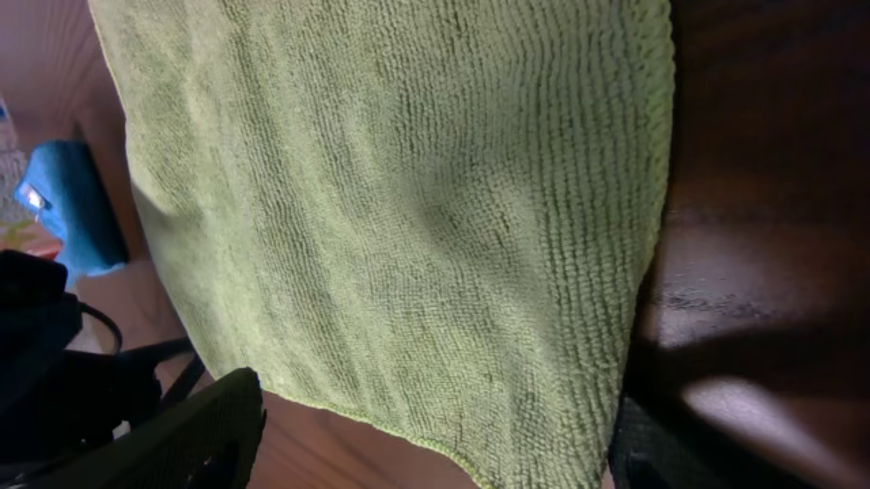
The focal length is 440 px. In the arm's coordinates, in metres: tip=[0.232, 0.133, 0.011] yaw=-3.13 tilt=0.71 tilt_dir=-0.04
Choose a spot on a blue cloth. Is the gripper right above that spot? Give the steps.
Blue cloth: pixel (74, 209)
Spot straight below the gripper: (486, 358)
Gap right in the image ≈ -0.416 m
Gap up in the image ≈ -0.048 m (measured parallel to the ground, though from here the point appears above the landing spot)
Image right, in the arm's axes = (cos(yaw), sin(yaw)) = (cos(-3.13), sin(-3.13)) = (-1.000, -0.012)
Image up, in the arm's axes = (-sin(yaw), cos(yaw)) = (0.012, -1.000)
Move = gap right · image right + gap up · image up = -0.416 · (-1.000, -0.012) + (-0.048) · (0.012, -1.000) = (0.415, 0.053) m
New position = tip + move = (0.232, 0.133) + (0.415, 0.053) = (0.647, 0.186) m
Distance to move = √(0.415² + 0.053²) = 0.418 m
Lined up (within 0.02 m)? 0.418 ≥ 0.02, so no
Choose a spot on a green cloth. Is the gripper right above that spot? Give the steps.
Green cloth: pixel (397, 151)
Spot straight below the gripper: (486, 358)
Gap right in the image ≈ -0.031 m
Gap up in the image ≈ 0.047 m
Image right, in the arm's axes = (cos(yaw), sin(yaw)) = (cos(-3.13), sin(-3.13)) = (-1.000, -0.012)
Image up, in the arm's axes = (-sin(yaw), cos(yaw)) = (0.012, -1.000)
Move = gap right · image right + gap up · image up = -0.031 · (-1.000, -0.012) + 0.047 · (0.012, -1.000) = (0.032, -0.047) m
New position = tip + move = (0.232, 0.133) + (0.032, -0.047) = (0.264, 0.086) m
Distance to move = √(0.032² + (-0.047)²) = 0.057 m
Lined up (within 0.02 m)? 0.057 ≥ 0.02, so no
